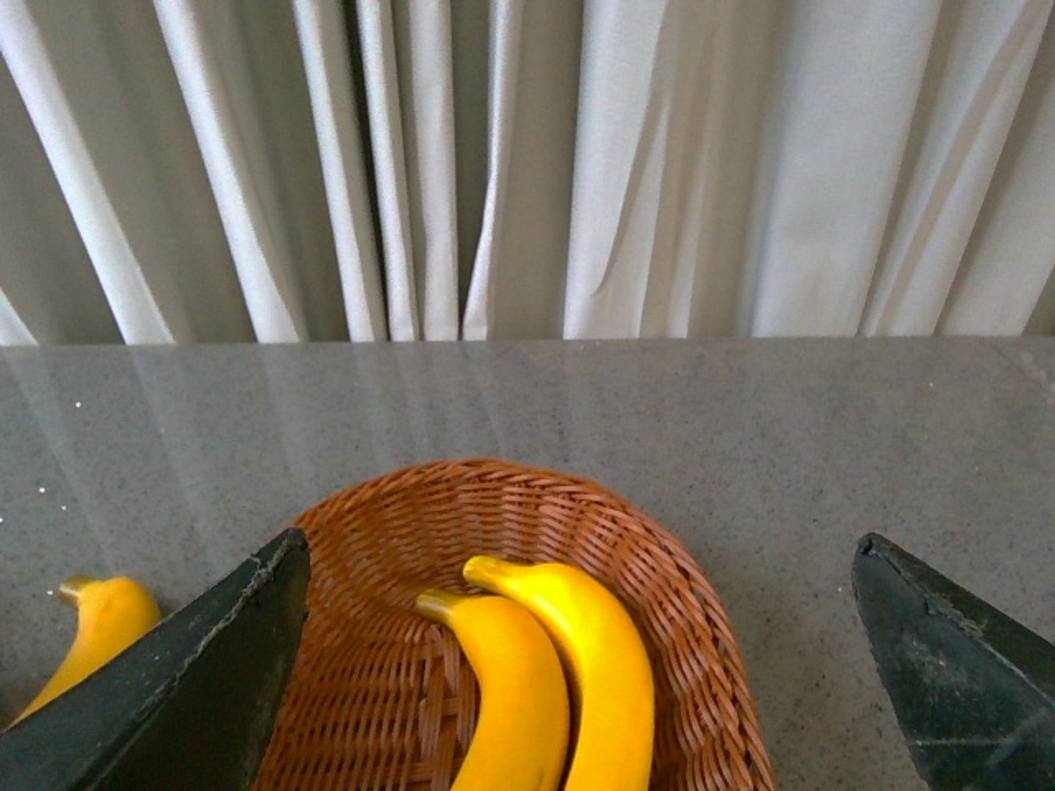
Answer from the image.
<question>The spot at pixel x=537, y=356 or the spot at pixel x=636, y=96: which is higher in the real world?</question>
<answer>The spot at pixel x=636, y=96</answer>
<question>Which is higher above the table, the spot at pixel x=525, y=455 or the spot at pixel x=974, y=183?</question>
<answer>The spot at pixel x=974, y=183</answer>
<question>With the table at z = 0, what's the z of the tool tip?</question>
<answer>22.7 centimetres</answer>
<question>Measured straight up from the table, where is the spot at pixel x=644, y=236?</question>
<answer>11.1 centimetres</answer>
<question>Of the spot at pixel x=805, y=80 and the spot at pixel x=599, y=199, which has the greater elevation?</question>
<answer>The spot at pixel x=805, y=80</answer>
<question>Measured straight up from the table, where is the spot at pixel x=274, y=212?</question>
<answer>12.6 centimetres</answer>
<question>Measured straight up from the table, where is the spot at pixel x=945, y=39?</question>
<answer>25.4 centimetres</answer>
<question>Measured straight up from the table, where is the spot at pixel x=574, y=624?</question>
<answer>5.2 centimetres</answer>
